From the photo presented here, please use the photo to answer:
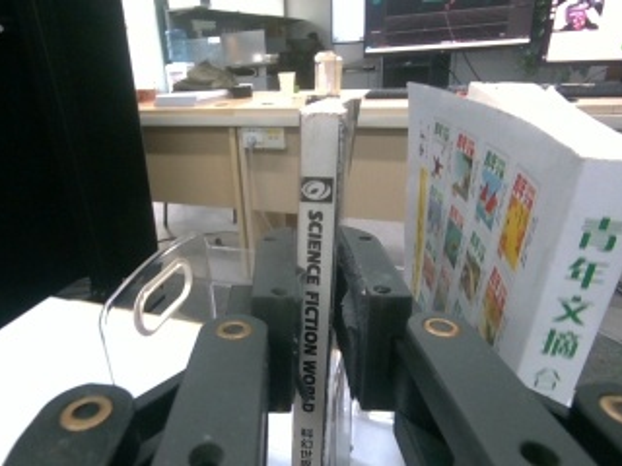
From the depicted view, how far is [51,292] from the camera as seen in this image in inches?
58.16

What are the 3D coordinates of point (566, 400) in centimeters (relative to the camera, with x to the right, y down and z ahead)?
(7.6, 5.1, 13.3)

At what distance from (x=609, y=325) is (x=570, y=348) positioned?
5.602 feet

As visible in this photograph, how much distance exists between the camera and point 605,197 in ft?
0.354

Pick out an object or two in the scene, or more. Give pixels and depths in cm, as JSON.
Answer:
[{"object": "thin magazine", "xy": [317, 263], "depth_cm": 8.8}, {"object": "thick white book", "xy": [535, 233], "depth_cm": 13.0}]

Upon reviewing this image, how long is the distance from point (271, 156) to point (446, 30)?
80.8cm

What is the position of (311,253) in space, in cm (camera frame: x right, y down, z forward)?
(0.0, 0.4, 8.8)

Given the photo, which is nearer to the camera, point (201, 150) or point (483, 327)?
point (483, 327)

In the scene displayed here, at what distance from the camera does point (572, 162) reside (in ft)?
0.364

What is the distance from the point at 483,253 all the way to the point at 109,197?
1.518 m

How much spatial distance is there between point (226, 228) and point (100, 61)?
1151 mm

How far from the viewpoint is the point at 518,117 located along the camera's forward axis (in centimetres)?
15.6

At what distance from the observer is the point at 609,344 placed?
1439 millimetres

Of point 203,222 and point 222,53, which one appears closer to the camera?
point 203,222

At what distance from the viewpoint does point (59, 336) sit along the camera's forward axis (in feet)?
1.517

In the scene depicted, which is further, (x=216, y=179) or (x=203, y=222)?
(x=203, y=222)

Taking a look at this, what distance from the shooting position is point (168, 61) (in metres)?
4.479

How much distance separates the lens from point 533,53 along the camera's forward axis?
5.436 feet
